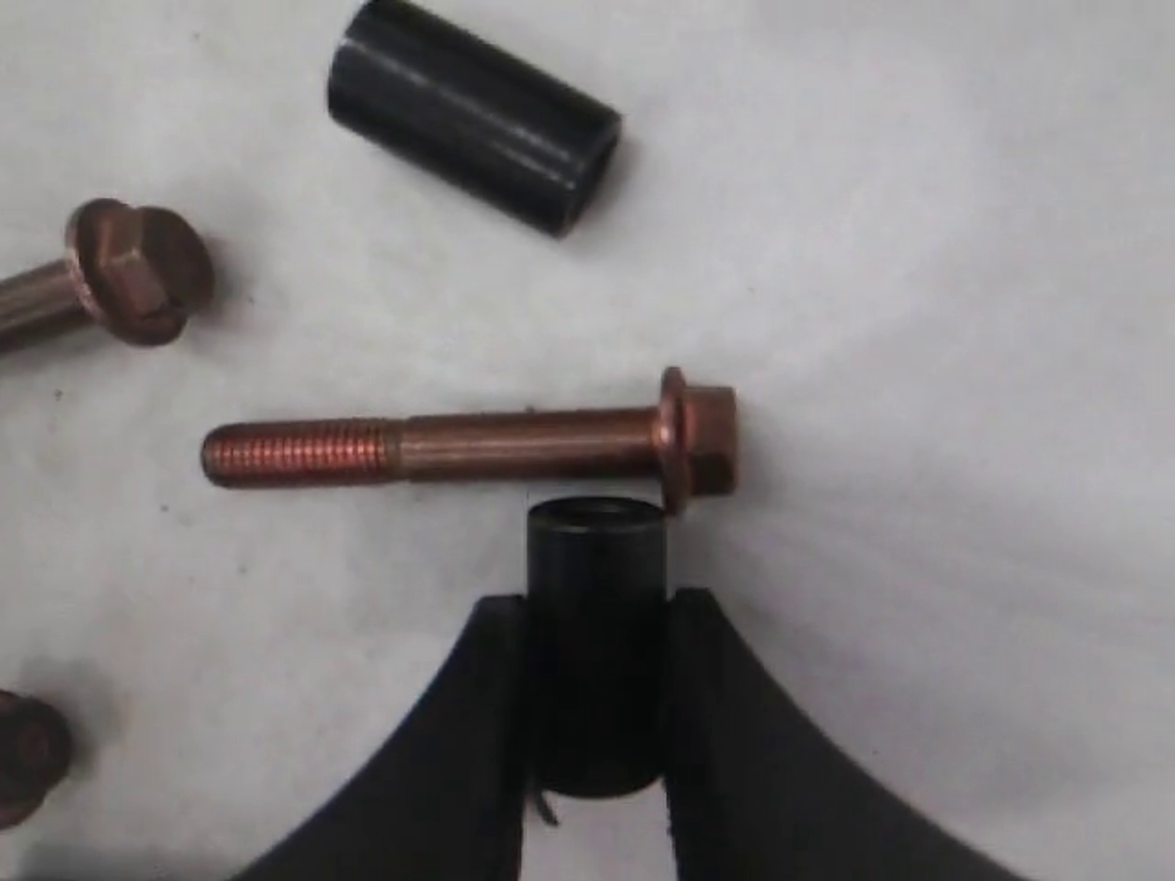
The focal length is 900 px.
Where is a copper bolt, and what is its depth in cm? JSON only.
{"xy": [680, 441], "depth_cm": 12.6}
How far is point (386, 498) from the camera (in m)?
0.152
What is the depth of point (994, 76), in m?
0.138
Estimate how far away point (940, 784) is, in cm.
15.0
